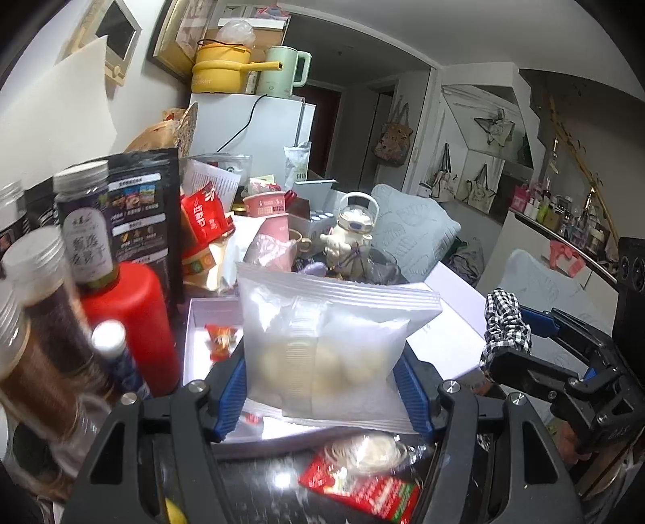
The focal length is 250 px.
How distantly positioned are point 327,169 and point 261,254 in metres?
3.75

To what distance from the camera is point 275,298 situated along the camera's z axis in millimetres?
99

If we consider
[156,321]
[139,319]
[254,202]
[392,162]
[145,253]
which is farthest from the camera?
[392,162]

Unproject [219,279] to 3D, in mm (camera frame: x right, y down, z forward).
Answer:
(-166, 12, 382)

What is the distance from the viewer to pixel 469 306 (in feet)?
1.28

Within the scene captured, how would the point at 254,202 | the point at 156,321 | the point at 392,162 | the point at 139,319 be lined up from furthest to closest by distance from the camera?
the point at 392,162
the point at 254,202
the point at 156,321
the point at 139,319

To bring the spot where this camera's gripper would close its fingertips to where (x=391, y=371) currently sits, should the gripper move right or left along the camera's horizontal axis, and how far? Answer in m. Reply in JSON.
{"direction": "right", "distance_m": 0.030}

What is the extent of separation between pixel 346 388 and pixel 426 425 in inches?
1.55

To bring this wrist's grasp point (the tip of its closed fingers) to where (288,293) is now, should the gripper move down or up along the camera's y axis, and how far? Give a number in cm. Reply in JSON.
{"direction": "up", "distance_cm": 2.6}

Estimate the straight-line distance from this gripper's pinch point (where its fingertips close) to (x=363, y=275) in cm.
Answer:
35.1

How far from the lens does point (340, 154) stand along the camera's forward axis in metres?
3.46

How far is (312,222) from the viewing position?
596 mm

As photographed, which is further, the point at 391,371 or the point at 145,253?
the point at 145,253

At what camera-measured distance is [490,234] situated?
1.83 m

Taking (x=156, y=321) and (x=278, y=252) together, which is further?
(x=278, y=252)

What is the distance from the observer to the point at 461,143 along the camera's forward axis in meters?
1.82

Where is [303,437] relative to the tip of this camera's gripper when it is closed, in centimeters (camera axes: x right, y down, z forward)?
(-1.8, 13.3, 8.2)

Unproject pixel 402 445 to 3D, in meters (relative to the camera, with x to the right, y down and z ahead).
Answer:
(0.097, 0.205, 0.230)

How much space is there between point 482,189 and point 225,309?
2681mm

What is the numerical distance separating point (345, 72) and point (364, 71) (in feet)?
1.06

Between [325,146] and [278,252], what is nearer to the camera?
[278,252]

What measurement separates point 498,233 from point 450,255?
508mm

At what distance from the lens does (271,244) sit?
0.40m

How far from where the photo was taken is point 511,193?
1.97m

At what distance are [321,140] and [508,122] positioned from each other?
2.76m

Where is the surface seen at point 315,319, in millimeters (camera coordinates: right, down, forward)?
(-2, 18, 95)

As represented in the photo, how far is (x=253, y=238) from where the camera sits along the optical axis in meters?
0.41
